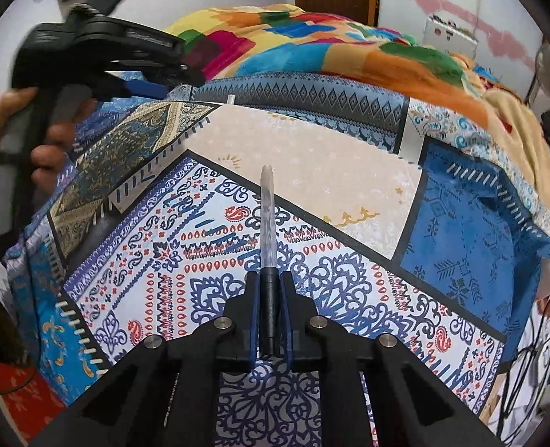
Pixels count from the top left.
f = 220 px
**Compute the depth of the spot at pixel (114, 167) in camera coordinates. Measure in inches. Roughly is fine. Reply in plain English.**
The camera is separated from the spot at pixel (114, 167) by 8 inches.

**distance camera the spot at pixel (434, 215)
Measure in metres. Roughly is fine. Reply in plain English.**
Looking through the camera, the spot at pixel (434, 215) is about 0.14 metres away.

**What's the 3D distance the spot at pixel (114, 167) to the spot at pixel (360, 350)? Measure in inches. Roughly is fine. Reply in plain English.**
Measured in 3D, the distance from the spot at pixel (114, 167) to the spot at pixel (360, 350) is 10 inches.

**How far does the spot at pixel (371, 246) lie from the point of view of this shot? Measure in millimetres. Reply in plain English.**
The depth of the spot at pixel (371, 246) is 130 millimetres.

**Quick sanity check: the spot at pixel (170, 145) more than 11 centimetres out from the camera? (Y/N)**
Y.

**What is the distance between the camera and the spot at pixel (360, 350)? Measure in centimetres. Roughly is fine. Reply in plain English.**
Along the camera's viewing axis, the spot at pixel (360, 350) is 6 centimetres out.

